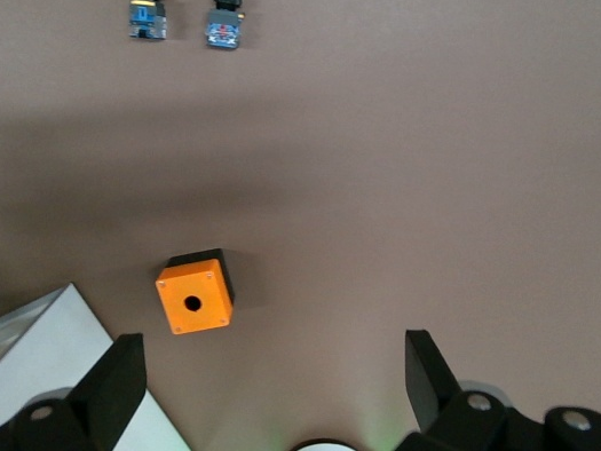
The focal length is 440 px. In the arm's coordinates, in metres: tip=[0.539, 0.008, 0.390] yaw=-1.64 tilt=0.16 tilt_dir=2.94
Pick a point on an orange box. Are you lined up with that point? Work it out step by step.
Orange box: at (196, 295)
Where the gripper would land: (299, 138)
Gap right in the picture ~ -0.127 m
Gap up in the picture ~ -0.180 m
Picture right, in the arm's axes = (cos(yaw), sin(yaw)) = (cos(-1.64), sin(-1.64)) = (-0.069, -0.998)
Picture up, in the arm's axes = (-sin(yaw), cos(yaw)) = (0.998, -0.069)
Move = gap right * picture right + gap up * picture up = -0.127 * (-0.069, -0.998) + (-0.180) * (0.998, -0.069) = (-0.171, 0.139) m
Goal = tip + move = (0.539, 0.008) + (-0.171, 0.139) = (0.368, 0.147) m
Length of the move = sqrt((-0.171)**2 + 0.139**2) = 0.220 m
Lined up (within 0.02 m)? 0.220 >= 0.02, so no
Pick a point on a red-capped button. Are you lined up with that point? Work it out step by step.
Red-capped button: at (227, 7)
Where the gripper would land: (299, 138)
Gap right in the picture ~ -0.077 m
Gap up in the picture ~ 0.152 m
Picture right, in the arm's axes = (cos(yaw), sin(yaw)) = (cos(-1.64), sin(-1.64)) = (-0.069, -0.998)
Picture up, in the arm's axes = (-sin(yaw), cos(yaw)) = (0.998, -0.069)
Move = gap right * picture right + gap up * picture up = -0.077 * (-0.069, -0.998) + 0.152 * (0.998, -0.069) = (0.157, 0.066) m
Goal = tip + move = (0.539, 0.008) + (0.157, 0.066) = (0.696, 0.074) m
Length of the move = sqrt(0.157**2 + 0.066**2) = 0.170 m
Lined up (within 0.02 m)? 0.170 >= 0.02, so no
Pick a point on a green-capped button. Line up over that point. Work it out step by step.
Green-capped button: at (147, 0)
Where the gripper would land: (299, 138)
Gap right in the picture ~ -0.158 m
Gap up in the picture ~ 0.158 m
Picture right, in the arm's axes = (cos(yaw), sin(yaw)) = (cos(-1.64), sin(-1.64)) = (-0.069, -0.998)
Picture up, in the arm's axes = (-sin(yaw), cos(yaw)) = (0.998, -0.069)
Move = gap right * picture right + gap up * picture up = -0.158 * (-0.069, -0.998) + 0.158 * (0.998, -0.069) = (0.169, 0.147) m
Goal = tip + move = (0.539, 0.008) + (0.169, 0.147) = (0.708, 0.155) m
Length of the move = sqrt(0.169**2 + 0.147**2) = 0.224 m
Lined up already (within 0.02 m)? 0.224 >= 0.02, so no
